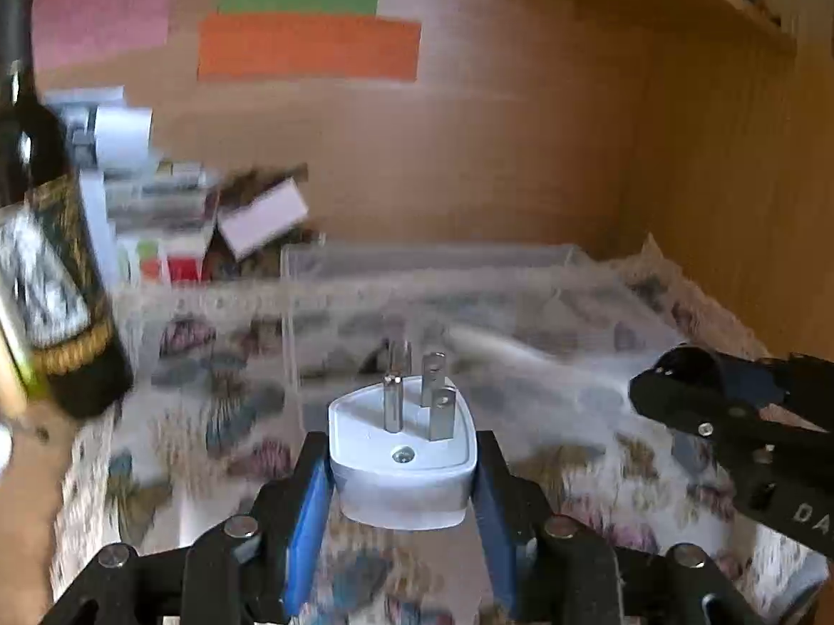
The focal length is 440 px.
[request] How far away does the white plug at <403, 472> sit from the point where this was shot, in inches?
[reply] 4.1 in or so.
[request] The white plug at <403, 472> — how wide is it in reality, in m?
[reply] About 0.038 m.
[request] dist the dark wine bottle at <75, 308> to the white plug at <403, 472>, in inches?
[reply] Estimated: 9.0 in.
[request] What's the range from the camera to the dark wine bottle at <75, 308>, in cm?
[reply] I'd say 20.9 cm.
